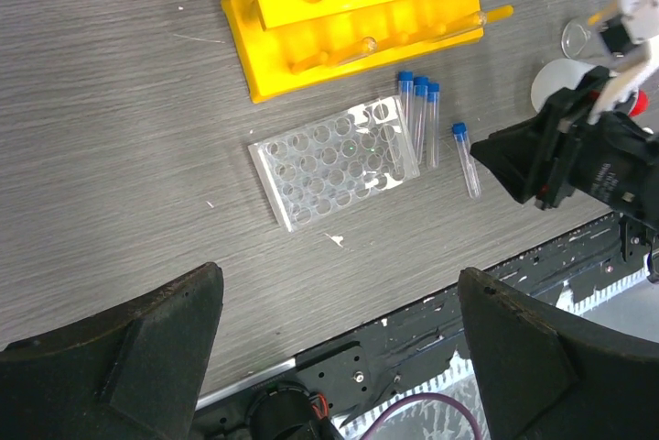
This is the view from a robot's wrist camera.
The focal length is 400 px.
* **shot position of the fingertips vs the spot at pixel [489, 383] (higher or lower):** higher
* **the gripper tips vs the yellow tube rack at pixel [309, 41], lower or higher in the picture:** lower
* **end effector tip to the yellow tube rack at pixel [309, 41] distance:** 24 cm
